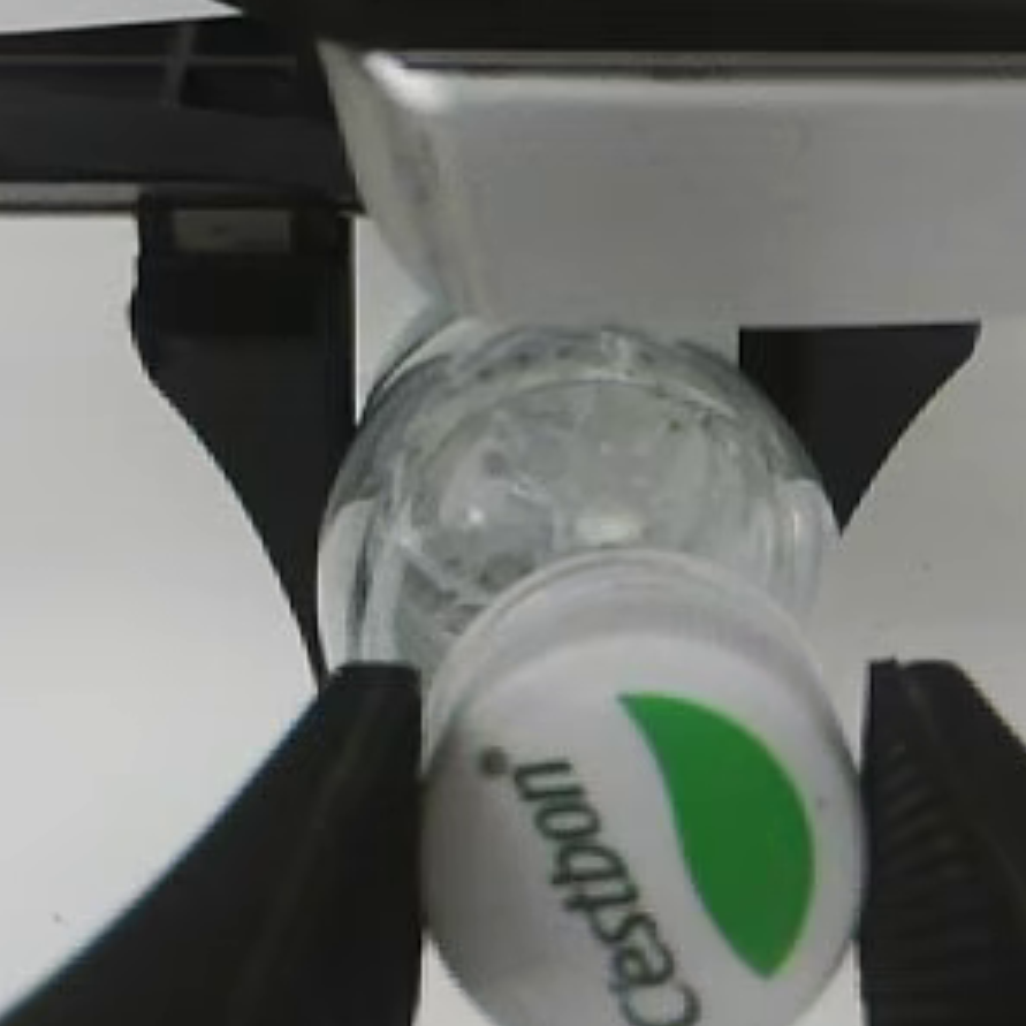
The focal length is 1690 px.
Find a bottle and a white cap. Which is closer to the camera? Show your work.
Bottle: at (575, 516), depth ≈ 16.4 cm
White cap: at (644, 810), depth ≈ 10.5 cm
Compare the depths: 10.5 < 16.4
Answer: white cap
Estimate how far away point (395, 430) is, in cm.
17.4
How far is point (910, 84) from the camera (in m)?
0.110
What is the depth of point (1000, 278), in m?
0.122
